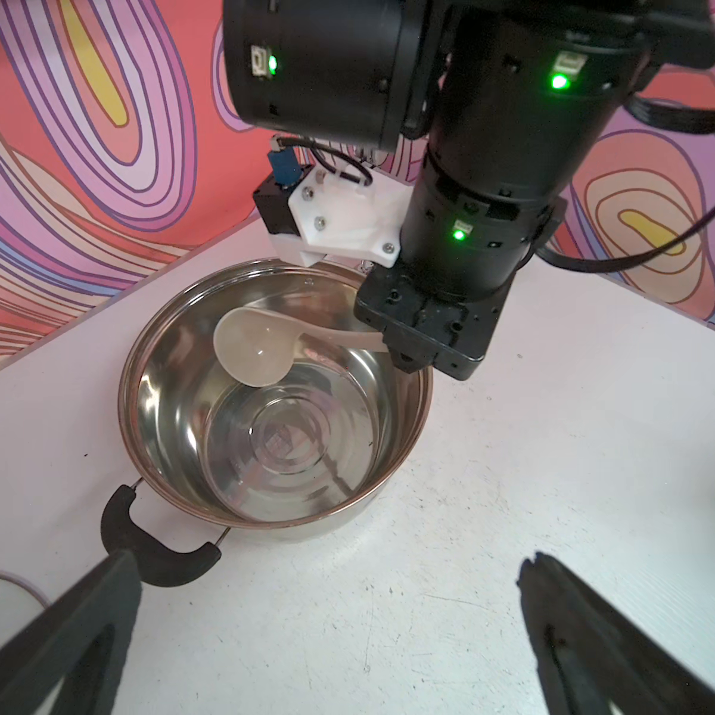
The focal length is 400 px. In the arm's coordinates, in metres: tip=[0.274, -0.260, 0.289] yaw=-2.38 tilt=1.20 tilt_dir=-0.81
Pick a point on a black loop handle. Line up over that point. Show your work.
Black loop handle: at (168, 569)
Spot straight below the gripper: (333, 682)
Offset right in the picture ≈ -0.101 m
Offset up in the picture ≈ 0.044 m
Picture right, in the arm's axes = (cos(yaw), sin(yaw)) = (cos(-2.38), sin(-2.38)) = (-0.724, -0.690)
Picture up, in the arm's axes = (-sin(yaw), cos(yaw)) = (0.690, -0.724)
Move = offset right × picture right + offset up × picture up = -0.101 × (-0.724, -0.690) + 0.044 × (0.690, -0.724) = (0.103, 0.038) m
Goal = tip + move = (0.274, -0.260) + (0.103, 0.038) = (0.377, -0.222) m
Length of the move = √(0.103² + 0.038²) = 0.110 m
Lined up before moving (within 0.02 m)? 0.110 ≥ 0.02, so no
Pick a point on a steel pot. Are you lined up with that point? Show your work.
Steel pot: at (275, 460)
Spot straight below the gripper: (333, 682)
Offset right in the picture ≈ -0.059 m
Offset up in the picture ≈ 0.172 m
Picture right, in the arm's axes = (cos(yaw), sin(yaw)) = (cos(-2.38), sin(-2.38)) = (-0.724, -0.690)
Picture up, in the arm's axes = (-sin(yaw), cos(yaw)) = (0.690, -0.724)
Move = offset right × picture right + offset up × picture up = -0.059 × (-0.724, -0.690) + 0.172 × (0.690, -0.724) = (0.161, -0.084) m
Goal = tip + move = (0.274, -0.260) + (0.161, -0.084) = (0.435, -0.344) m
Length of the move = √(0.161² + (-0.084)²) = 0.182 m
Lined up (within 0.02 m)? 0.182 ≥ 0.02, so no
